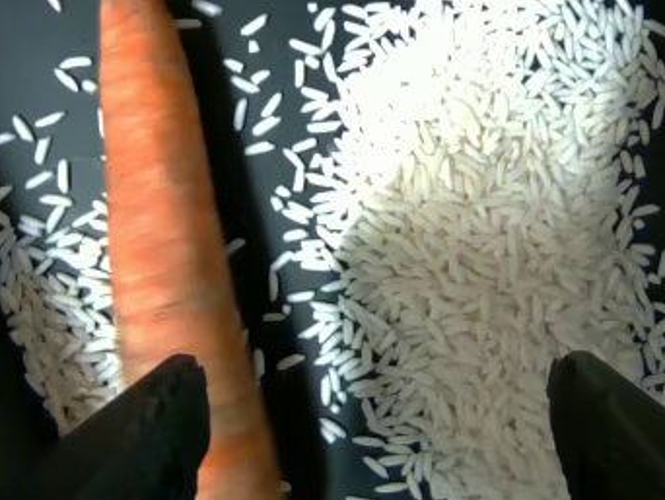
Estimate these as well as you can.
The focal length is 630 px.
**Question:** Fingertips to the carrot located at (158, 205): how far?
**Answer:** 2.0 in

